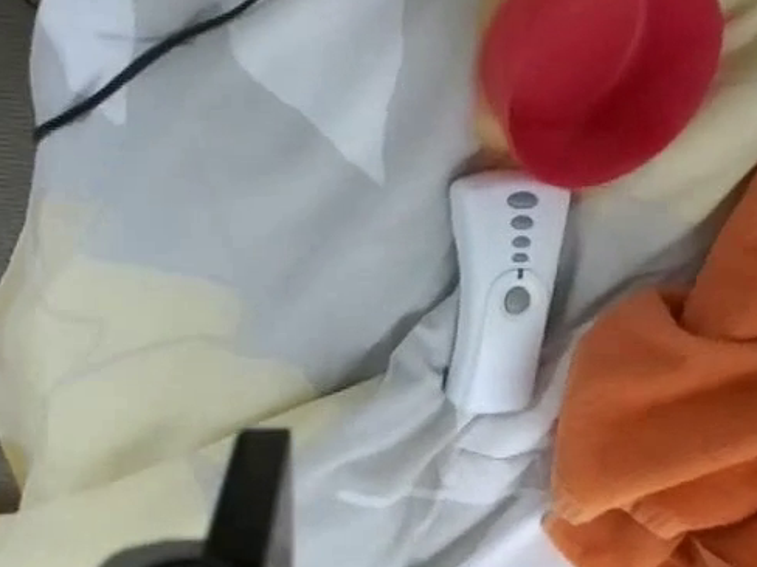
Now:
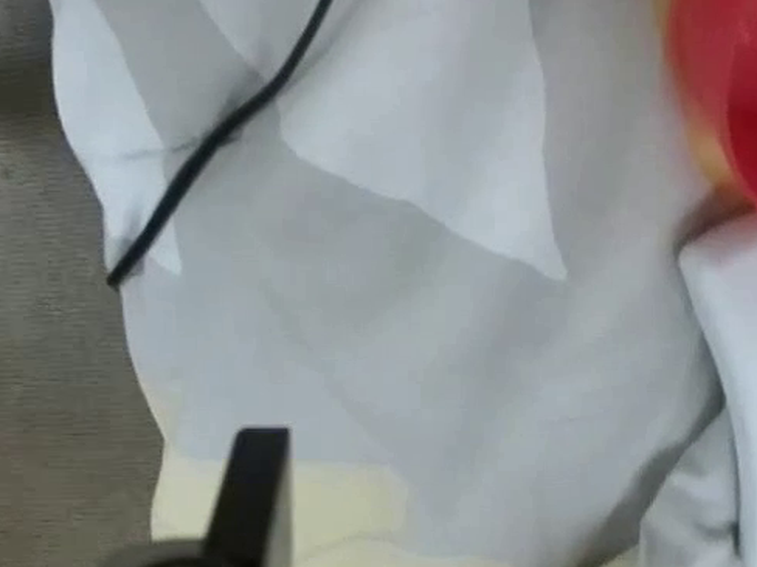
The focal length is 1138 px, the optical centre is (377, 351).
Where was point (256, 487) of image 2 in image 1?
on the gripper
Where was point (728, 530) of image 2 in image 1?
[442, 370]
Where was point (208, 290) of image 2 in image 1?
[145, 140]
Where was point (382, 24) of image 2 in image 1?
out of view
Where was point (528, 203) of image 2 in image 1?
[372, 130]
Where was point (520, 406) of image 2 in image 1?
[335, 263]
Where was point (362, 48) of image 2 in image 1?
[297, 6]
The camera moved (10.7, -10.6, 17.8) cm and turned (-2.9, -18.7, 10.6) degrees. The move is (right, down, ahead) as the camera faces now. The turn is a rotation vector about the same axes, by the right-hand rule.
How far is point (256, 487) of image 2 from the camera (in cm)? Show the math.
Match in image 1: it moves with the camera, so can't triangulate
Depth by eye ≈ 13.7 cm
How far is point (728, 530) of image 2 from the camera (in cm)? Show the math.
Match in image 1: (442, 370)
Lens distortion: small
Without the rotation = (442, 370) rotated by (2.9, 18.7, -10.6) degrees = (831, 262)
Shift in y = 262 − 530 = -268 px
Pixels from centre = 262 − 351 = -89 px
Depth = (focal length × move down − pixels from centre × move ahead) ÷ shift = (1138 × (-10.6) − (-89) × 17.8) ÷ (-268) = (-12062.8 − (-1584.2)) ÷ (-268) = -10478.6 ÷ (-268) = 39.1 cm
